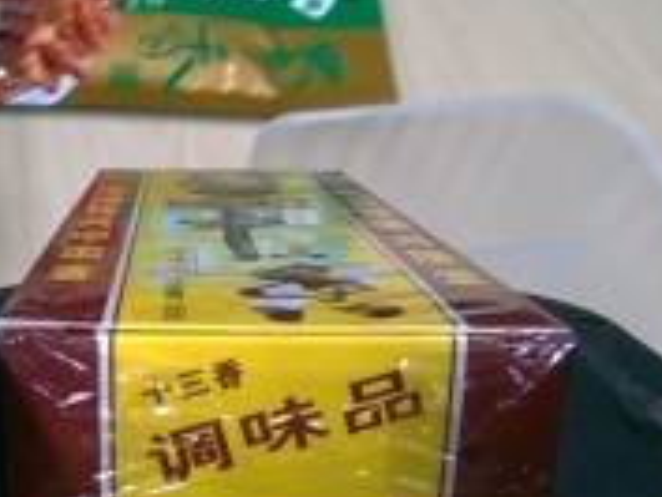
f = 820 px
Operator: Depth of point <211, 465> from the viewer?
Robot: 0.083 m
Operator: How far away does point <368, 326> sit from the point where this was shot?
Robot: 0.084 m
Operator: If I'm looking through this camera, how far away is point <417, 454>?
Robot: 0.087 m
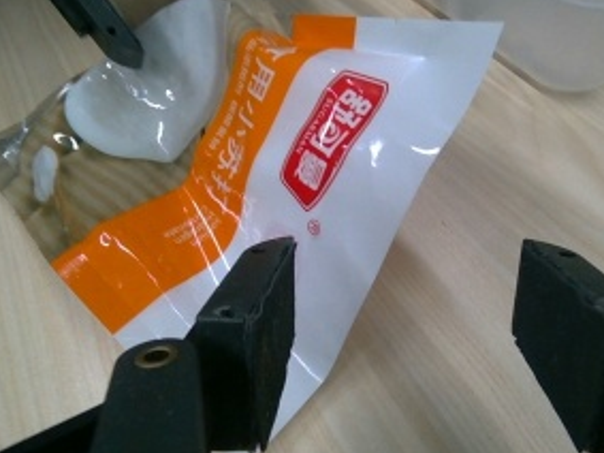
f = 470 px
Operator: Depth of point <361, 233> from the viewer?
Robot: 0.137 m
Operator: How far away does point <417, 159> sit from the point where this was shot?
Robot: 0.125 m
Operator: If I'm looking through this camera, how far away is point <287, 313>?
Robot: 0.095 m
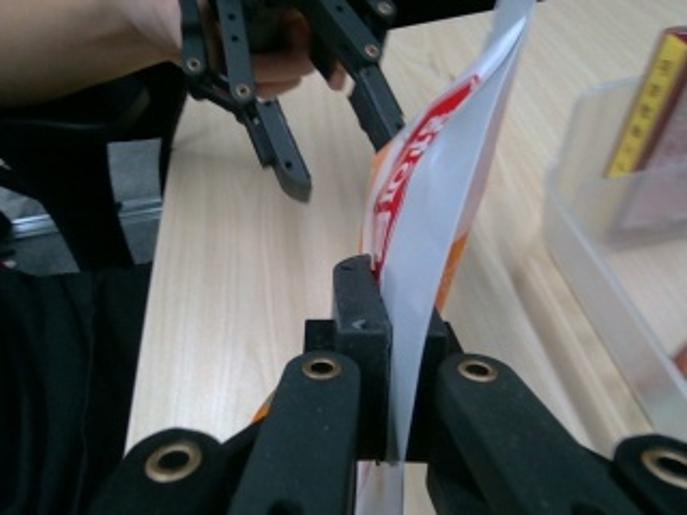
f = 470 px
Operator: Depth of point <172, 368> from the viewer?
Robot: 0.273 m
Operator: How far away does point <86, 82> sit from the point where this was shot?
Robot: 0.359 m
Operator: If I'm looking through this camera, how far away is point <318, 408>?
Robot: 0.062 m
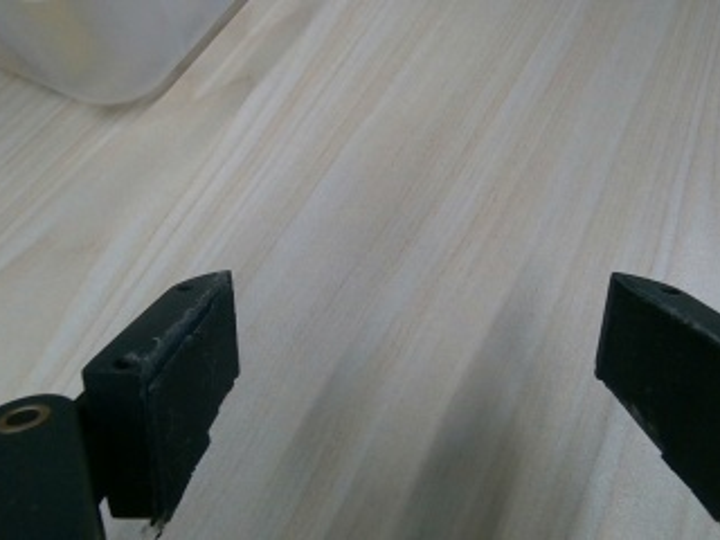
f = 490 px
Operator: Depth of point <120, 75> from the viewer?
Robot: 0.162 m
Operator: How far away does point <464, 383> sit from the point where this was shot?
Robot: 0.131 m
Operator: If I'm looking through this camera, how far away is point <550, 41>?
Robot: 0.182 m
